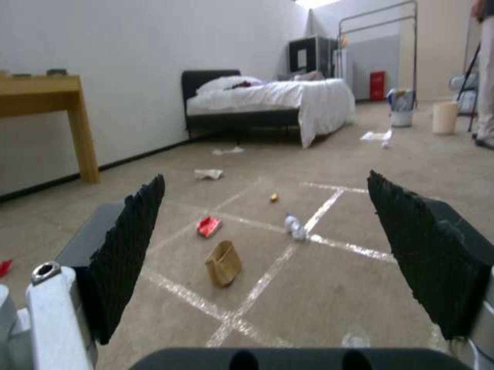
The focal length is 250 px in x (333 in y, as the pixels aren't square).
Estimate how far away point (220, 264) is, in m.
0.93
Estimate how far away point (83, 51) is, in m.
2.66
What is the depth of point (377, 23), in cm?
583.9
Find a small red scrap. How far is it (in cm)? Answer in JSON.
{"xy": [5, 265], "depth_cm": 119.2}
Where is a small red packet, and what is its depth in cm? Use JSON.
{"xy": [210, 225], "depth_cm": 132.2}
